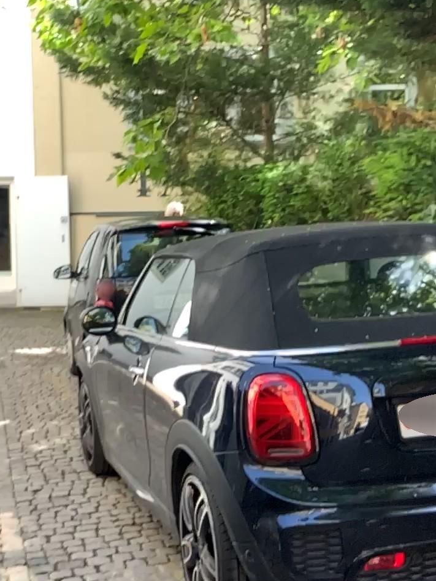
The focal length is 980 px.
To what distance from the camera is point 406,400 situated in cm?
330

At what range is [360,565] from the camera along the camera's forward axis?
319 cm

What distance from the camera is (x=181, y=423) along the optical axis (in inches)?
149

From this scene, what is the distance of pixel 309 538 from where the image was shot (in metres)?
3.16
